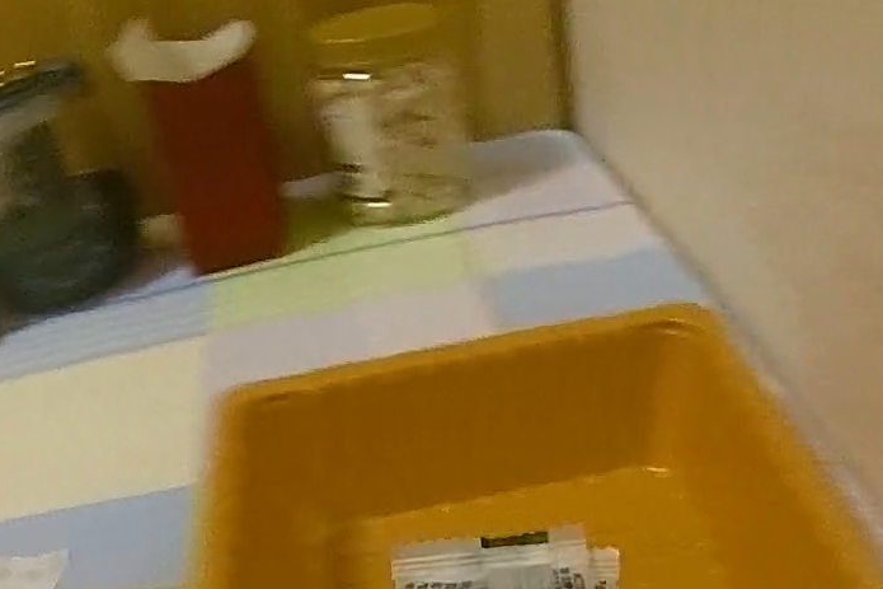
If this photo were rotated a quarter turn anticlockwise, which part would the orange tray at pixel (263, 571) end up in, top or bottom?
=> Bottom
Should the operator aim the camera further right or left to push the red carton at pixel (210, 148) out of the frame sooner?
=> Right
